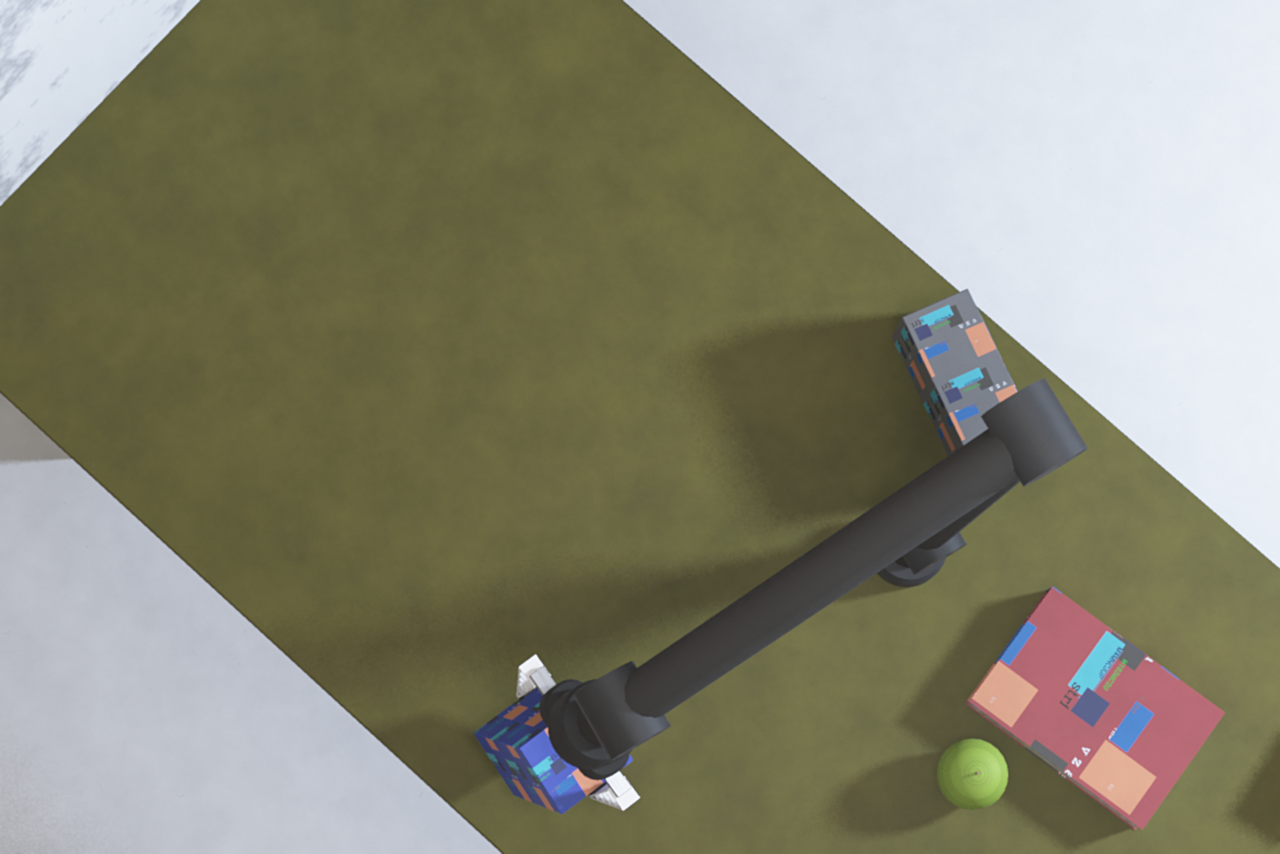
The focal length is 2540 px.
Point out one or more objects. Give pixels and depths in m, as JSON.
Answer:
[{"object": "book", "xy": [1095, 708], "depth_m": 2.248}]

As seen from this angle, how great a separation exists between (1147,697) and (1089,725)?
5.8cm

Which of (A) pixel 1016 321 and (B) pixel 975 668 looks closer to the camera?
(B) pixel 975 668

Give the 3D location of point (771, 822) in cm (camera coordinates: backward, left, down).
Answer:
(-226.1, -11.7, 35.2)

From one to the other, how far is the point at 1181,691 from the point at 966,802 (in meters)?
0.218

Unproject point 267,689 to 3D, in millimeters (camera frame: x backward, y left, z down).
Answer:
(-3140, 460, 324)

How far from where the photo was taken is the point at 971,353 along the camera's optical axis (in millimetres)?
2241

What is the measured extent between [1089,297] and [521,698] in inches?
52.92

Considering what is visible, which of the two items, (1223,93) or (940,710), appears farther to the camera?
(1223,93)

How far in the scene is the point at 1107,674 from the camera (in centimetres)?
225.3

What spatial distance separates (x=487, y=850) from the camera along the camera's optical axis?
122.40 inches

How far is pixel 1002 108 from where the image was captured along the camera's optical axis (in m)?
3.269

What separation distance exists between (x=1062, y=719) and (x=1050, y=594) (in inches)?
4.37

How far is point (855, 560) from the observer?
1.808 metres

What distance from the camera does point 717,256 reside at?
2.346 m

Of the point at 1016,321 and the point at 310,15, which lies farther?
the point at 1016,321

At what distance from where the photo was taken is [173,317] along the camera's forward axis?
7.653ft

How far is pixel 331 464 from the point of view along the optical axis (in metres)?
2.311
